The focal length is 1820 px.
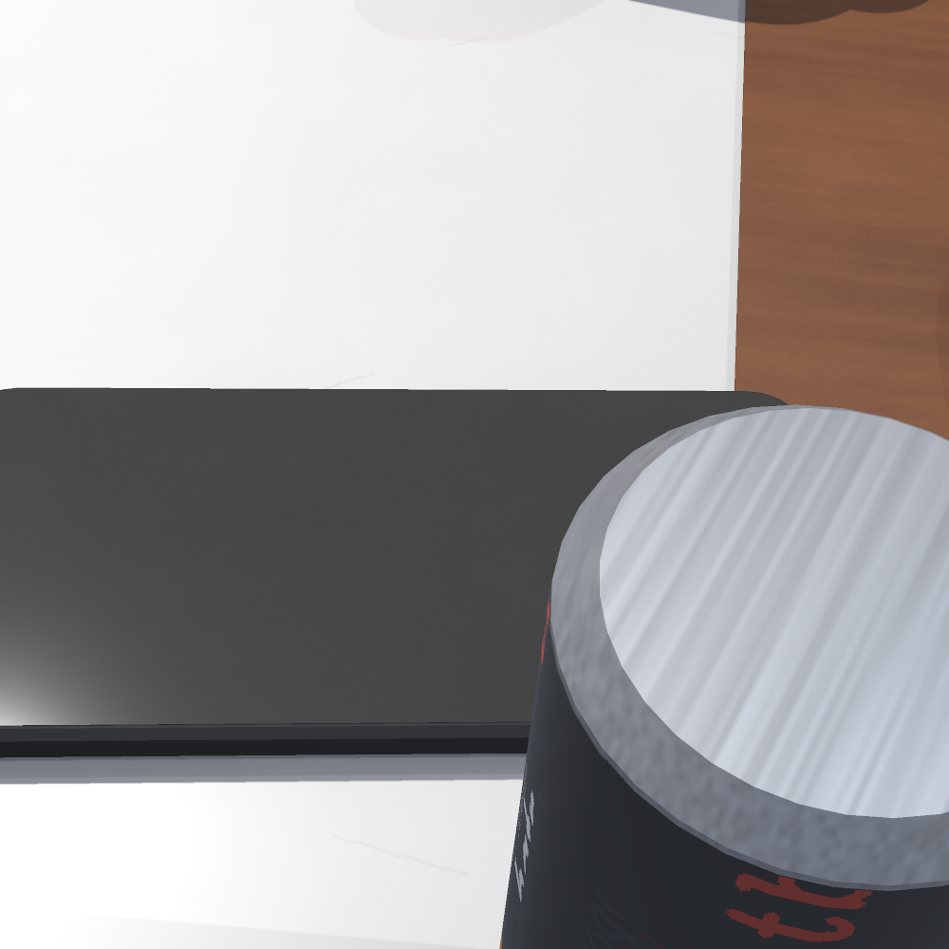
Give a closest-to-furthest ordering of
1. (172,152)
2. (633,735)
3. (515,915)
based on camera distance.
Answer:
(633,735)
(515,915)
(172,152)

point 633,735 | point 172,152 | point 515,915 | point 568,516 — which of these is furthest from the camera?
point 172,152

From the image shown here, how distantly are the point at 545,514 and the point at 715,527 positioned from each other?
161 mm

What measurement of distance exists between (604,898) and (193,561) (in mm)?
161

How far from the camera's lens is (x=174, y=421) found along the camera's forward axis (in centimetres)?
33.8

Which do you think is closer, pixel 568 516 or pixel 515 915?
pixel 515 915

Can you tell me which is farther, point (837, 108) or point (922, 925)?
point (837, 108)

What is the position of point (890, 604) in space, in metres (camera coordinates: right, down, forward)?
(0.037, 0.012, 0.163)

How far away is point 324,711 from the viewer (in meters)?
0.30

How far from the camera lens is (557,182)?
400 millimetres

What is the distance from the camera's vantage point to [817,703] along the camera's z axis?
6.13 inches

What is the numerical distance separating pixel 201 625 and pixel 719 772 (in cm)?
17.2

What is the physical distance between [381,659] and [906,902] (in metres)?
0.16

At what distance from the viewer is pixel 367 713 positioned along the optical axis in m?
0.30

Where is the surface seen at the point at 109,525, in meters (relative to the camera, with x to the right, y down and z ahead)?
(-0.065, 0.009, 0.322)

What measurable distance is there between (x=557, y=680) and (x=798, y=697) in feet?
0.07

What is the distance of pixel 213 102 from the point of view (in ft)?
1.35

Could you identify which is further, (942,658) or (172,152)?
(172,152)

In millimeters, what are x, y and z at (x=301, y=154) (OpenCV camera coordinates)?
(-38, -71, 402)

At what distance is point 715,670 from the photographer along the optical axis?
0.16 m

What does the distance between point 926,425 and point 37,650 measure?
0.575ft

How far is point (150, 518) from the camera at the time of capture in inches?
12.73

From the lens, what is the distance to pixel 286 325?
1.207 feet
